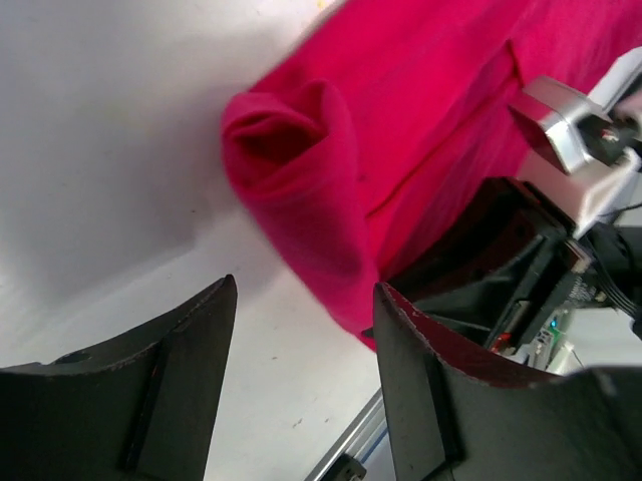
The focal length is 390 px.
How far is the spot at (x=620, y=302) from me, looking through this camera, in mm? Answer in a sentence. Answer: The spot at (x=620, y=302) is at a depth of 235 mm.
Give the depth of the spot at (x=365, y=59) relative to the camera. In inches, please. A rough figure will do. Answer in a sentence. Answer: In camera coordinates, the spot at (x=365, y=59) has a depth of 7 in.
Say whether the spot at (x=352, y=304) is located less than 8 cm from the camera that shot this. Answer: No
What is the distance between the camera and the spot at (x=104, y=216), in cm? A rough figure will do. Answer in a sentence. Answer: The depth of the spot at (x=104, y=216) is 13 cm.
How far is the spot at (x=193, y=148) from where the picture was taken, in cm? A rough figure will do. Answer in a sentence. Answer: The camera is separated from the spot at (x=193, y=148) by 14 cm.
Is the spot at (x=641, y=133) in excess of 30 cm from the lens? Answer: No
